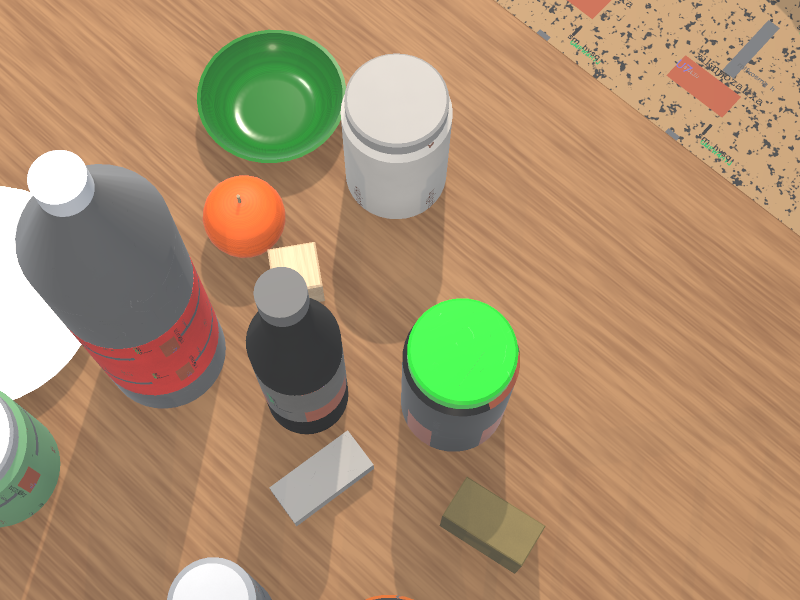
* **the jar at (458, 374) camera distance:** 751 millimeters.
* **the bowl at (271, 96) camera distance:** 961 millimeters.
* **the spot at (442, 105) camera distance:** 823 millimeters.
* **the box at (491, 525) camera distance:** 807 millimeters.
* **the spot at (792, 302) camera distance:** 913 millimeters.
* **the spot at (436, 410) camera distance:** 764 millimeters.
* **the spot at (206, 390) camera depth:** 886 millimeters.
